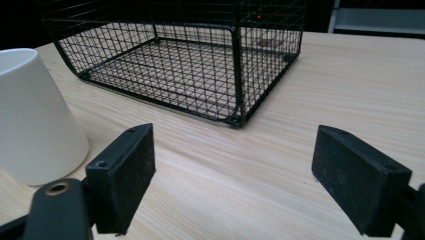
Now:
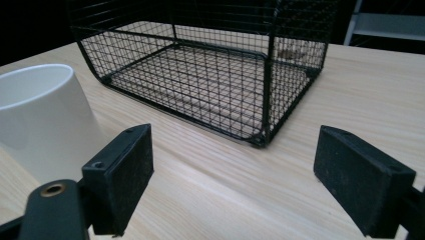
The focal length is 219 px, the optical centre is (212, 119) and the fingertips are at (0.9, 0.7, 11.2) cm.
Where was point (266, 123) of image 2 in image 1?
[239, 101]
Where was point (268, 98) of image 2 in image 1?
[239, 76]
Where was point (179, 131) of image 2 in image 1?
[158, 118]
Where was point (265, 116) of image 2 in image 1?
[238, 95]
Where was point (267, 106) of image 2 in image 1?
[239, 84]
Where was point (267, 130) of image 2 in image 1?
[242, 110]
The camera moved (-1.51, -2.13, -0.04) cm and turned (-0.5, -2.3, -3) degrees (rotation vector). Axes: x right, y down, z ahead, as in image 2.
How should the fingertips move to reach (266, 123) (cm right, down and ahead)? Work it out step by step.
Same point in image 1: (239, 101)
Lens distortion: small
Corrected for the turn = (239, 101) rotated by (0.5, 2.3, 3) degrees = (249, 101)
Disparity in y = 101 - 123 = -22 px
Pixels from centre = 101 - 119 = -18 px
Depth = (focal length * move down - pixels from centre * move ahead) / disparity = (219 * (-2.13) - (-18) * (-0.04)) / (-22) = (-466.47 - 0.72) / (-22) = -467.19 / (-22) = 21.2 cm
Right of the camera = (x - centre x) * depth / focal length = (266 - 212) * 21.2 / 219 = 5.2 cm
Down from the camera = (y - centre y) * depth / focal length = (123 - 119) * 21.2 / 219 = 0.4 cm
From the fingertips = (right, down, depth) - fingertips = (5.2, 0.4, 21.2) - (0.9, 0.7, 11.2) = (4.3, -0.3, 10.0) cm
Would closing now pinch that exact spot? no
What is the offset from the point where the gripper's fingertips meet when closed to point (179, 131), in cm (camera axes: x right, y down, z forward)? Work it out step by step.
Same point in image 1: (158, 118)
Lens distortion: small
Corrected for the turn = (158, 118) rotated by (0.5, 2.3, 3) degrees = (167, 114)
Disparity in y = 114 - 131 = -17 px
Pixels from centre = 114 - 119 = -5 px
Depth = (focal length * move down - pixels from centre * move ahead) / disparity = (219 * (-2.13) - (-5) * (-0.04)) / (-17) = (-466.47 - 0.2) / (-17) = -466.67 / (-17) = 27.5 cm
Right of the camera = (x - centre x) * depth / focal length = (179 - 212) * 27.5 / 219 = -4.1 cm
Down from the camera = (y - centre y) * depth / focal length = (131 - 119) * 27.5 / 219 = 1.5 cm
From the fingertips = (right, down, depth) - fingertips = (-4.1, 1.5, 27.5) - (0.9, 0.7, 11.2) = (-5.0, 0.8, 16.3) cm
Would closing now pinch that exact spot? no
